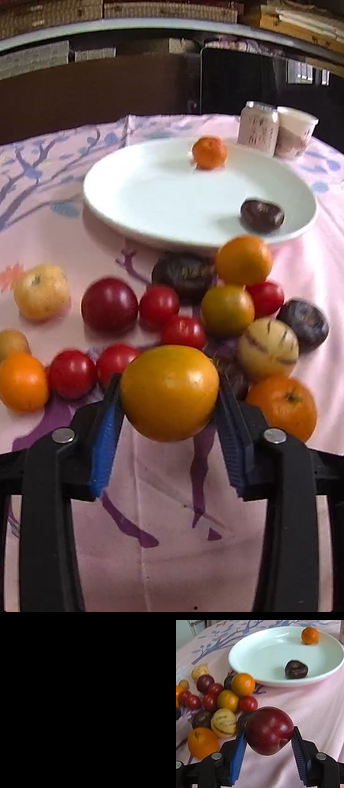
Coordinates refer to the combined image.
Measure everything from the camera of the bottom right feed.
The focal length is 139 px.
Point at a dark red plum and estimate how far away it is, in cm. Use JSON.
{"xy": [270, 731], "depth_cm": 9.6}
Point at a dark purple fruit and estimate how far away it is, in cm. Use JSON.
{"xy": [296, 669], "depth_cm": 23.2}
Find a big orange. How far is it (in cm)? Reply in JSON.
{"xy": [243, 684], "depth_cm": 19.4}
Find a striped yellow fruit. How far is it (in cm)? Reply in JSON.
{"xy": [224, 723], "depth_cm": 17.2}
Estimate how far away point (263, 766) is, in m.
0.155
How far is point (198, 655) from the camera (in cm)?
39.5
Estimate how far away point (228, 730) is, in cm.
17.2
